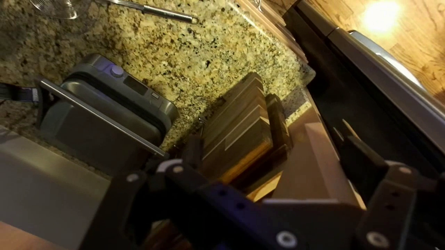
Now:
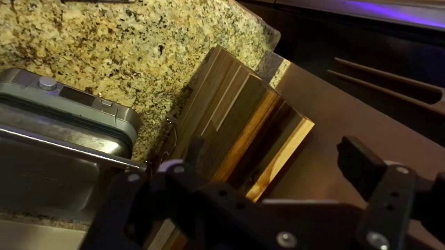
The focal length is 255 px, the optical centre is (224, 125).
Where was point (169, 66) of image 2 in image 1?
[211, 78]
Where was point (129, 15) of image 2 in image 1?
[189, 32]
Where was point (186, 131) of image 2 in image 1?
[208, 136]
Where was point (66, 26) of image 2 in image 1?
[140, 31]
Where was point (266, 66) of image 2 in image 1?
[292, 100]
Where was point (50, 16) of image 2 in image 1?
[131, 21]
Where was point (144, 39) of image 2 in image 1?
[196, 52]
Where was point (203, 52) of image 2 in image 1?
[242, 73]
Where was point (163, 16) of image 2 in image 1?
[216, 38]
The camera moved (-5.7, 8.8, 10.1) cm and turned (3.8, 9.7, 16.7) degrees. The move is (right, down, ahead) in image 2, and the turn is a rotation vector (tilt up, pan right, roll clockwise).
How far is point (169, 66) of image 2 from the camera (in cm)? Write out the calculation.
In image 1: (211, 78)
Lens distortion: small
With the camera's turn undone = (211, 78) rotated by (-3.8, -9.7, -16.7) degrees = (157, 106)
Disparity in y = 106 - 66 = 40 px
Pixels from centre = 106 - 125 = -19 px
Depth = (focal length * move down - pixels from centre * move ahead) / disparity = (255 * 8.8 - (-19) * 10.1) / 40 = (2244 - (-191.9)) / 40 = 2435.9 / 40 = 60.9 cm
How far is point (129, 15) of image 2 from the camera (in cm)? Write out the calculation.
In image 1: (189, 32)
Lens distortion: small
With the camera's turn undone = (189, 32) rotated by (-3.8, -9.7, -16.7) degrees = (121, 67)
Disparity in y = 67 - 15 = 52 px
Pixels from centre = 67 - 125 = -58 px
Depth = (focal length * move down - pixels from centre * move ahead) / disparity = (255 * 8.8 - (-58) * 10.1) / 52 = (2244 - (-585.8)) / 52 = 2829.8 / 52 = 54.4 cm
